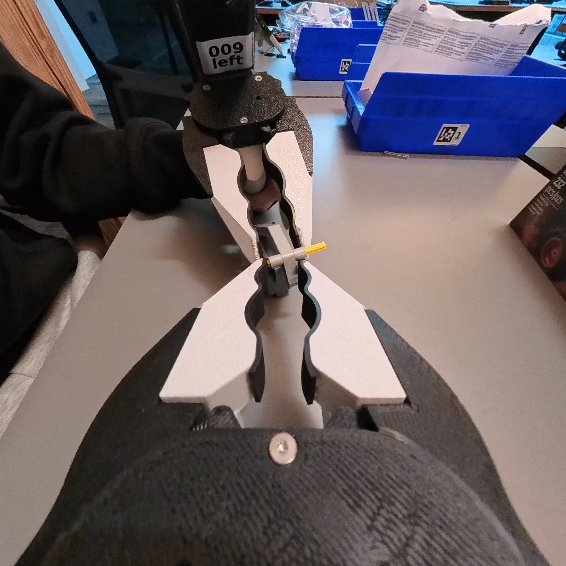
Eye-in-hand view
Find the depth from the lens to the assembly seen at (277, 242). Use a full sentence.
The distance between the camera and the assembly seen at (277, 242) comes out to 5.9 inches.
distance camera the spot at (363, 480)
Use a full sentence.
Relative to the camera, the spot at (363, 480) sits at a depth of 1.8 inches.
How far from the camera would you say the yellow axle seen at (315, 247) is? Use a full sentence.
The distance from the camera to the yellow axle seen at (315, 247) is 6.0 inches.
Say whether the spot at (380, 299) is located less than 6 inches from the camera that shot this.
nope
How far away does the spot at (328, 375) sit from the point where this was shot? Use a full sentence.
The camera is separated from the spot at (328, 375) by 2.7 inches.
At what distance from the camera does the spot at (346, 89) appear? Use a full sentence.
The range from the camera to the spot at (346, 89) is 17.6 inches.
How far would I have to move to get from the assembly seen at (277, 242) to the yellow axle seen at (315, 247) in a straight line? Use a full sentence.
Measured point to point, the assembly seen at (277, 242) and the yellow axle seen at (315, 247) are 1.0 inches apart.
